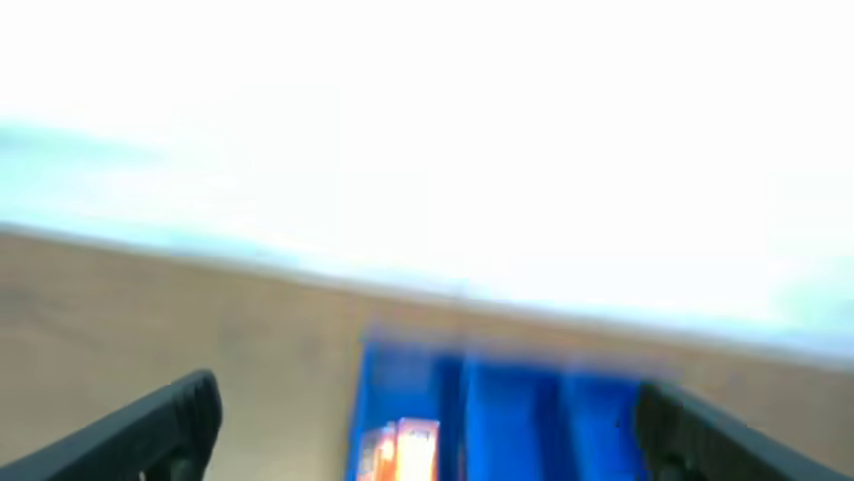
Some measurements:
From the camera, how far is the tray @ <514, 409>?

48 cm

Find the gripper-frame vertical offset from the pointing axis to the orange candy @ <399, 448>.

28 cm down

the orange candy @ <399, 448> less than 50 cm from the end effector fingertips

yes

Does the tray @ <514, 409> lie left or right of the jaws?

right

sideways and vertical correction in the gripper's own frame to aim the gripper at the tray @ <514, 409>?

9 cm right / 31 cm down

